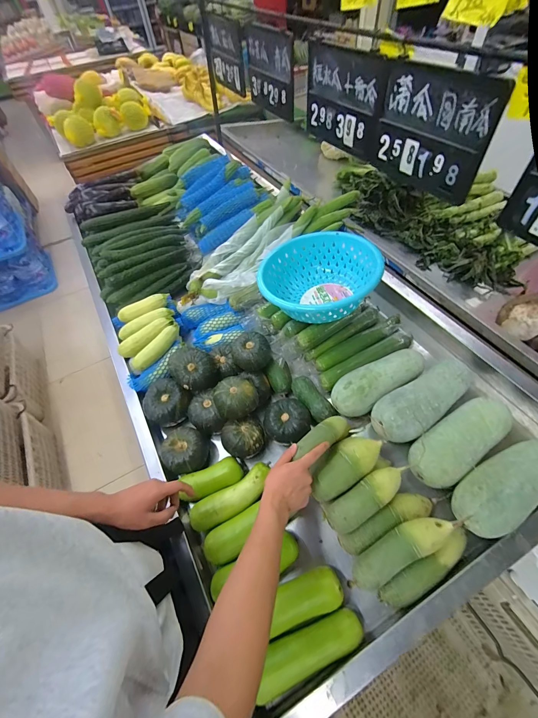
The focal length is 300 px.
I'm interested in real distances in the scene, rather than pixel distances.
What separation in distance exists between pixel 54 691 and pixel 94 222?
133.9cm

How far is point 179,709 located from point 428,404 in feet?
1.962

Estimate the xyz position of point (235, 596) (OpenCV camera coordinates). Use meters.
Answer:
(-0.044, 0.311, 0.390)

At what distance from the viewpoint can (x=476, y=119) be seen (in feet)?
1.917

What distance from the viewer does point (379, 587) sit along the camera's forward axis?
0.535 m

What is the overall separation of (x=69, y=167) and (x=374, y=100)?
1.995 meters

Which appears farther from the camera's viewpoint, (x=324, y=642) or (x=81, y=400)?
(x=81, y=400)

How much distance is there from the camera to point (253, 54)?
41.87 inches

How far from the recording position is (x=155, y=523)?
1.651 ft

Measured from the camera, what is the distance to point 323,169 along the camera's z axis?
1.715 m

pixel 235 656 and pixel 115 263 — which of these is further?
pixel 115 263

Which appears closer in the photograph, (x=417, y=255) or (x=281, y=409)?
(x=281, y=409)

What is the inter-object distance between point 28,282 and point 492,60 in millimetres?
2792

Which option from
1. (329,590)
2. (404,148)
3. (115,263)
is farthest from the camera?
(115,263)

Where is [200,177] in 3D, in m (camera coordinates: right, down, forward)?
(-0.294, -0.782, 1.283)

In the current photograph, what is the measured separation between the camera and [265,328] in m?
0.883

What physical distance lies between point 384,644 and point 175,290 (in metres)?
1.093

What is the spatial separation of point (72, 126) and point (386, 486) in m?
2.600

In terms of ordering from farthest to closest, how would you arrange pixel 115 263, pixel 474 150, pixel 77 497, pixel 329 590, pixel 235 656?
1. pixel 115 263
2. pixel 474 150
3. pixel 329 590
4. pixel 77 497
5. pixel 235 656

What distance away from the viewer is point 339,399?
27.67 inches

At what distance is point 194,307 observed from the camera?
3.287 feet

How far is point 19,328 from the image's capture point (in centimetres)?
205.2

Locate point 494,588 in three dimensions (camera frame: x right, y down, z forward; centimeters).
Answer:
(55.0, 56.0, 72.9)
